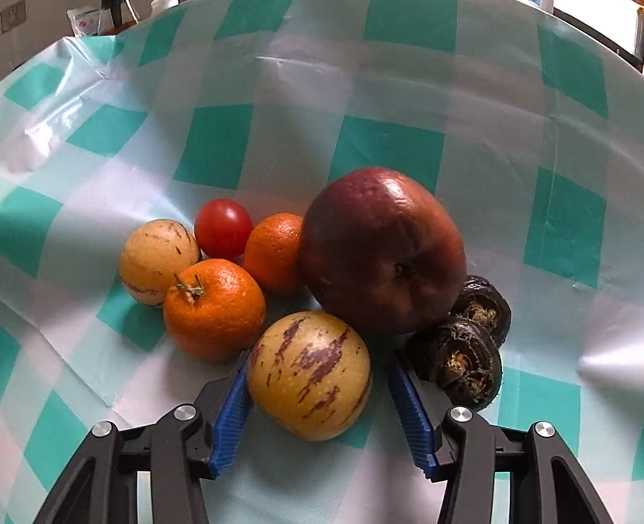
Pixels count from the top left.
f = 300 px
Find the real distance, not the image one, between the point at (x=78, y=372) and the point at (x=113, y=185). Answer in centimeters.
12.2 centimeters

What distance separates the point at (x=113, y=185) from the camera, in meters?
0.159 meters

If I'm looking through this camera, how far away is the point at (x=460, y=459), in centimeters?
5.5 centimeters

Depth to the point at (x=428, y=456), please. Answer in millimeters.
61 millimeters

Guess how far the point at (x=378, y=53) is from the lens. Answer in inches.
5.6 inches

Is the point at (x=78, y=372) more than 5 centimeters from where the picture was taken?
Yes

